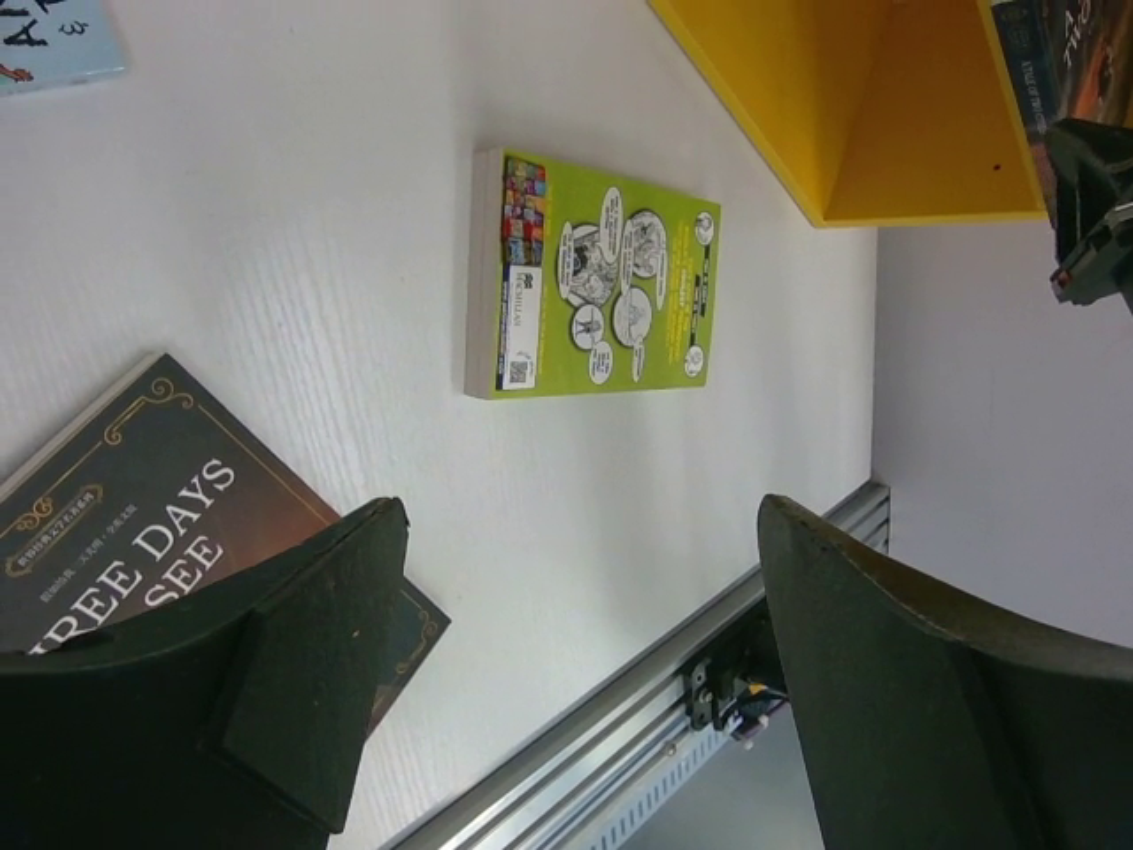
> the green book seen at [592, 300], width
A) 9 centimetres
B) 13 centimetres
B)
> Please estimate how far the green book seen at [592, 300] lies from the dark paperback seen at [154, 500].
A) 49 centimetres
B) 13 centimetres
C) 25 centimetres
C)
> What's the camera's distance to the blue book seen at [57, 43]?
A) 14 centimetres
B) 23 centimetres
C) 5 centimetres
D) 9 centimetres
B)
